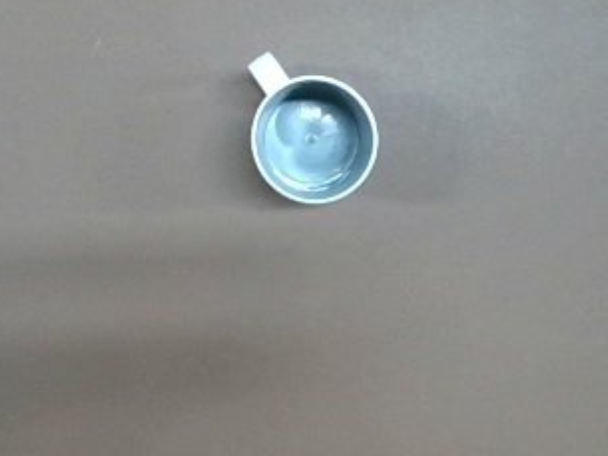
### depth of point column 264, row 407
Approximately 0.617m

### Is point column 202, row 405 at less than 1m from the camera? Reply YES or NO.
YES

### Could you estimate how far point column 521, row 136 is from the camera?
Approximately 0.592m

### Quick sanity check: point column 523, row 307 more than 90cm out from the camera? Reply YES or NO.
NO

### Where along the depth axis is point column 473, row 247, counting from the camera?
Approximately 0.602m

